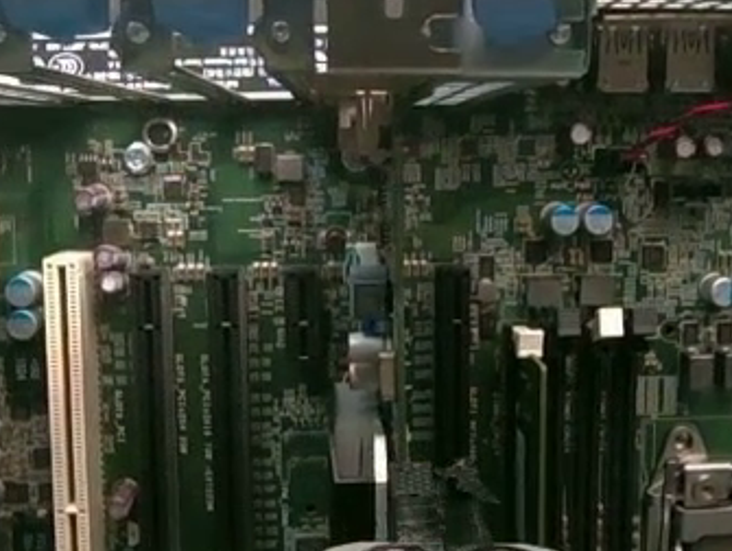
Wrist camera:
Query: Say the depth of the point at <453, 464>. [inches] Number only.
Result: 9.6
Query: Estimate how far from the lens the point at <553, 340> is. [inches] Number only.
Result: 9.1
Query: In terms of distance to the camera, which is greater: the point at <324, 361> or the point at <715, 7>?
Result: point at <324, 361>
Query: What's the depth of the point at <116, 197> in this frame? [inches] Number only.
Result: 9.2
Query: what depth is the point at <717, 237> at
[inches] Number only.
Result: 9.4
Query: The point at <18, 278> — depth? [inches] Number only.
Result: 9.1
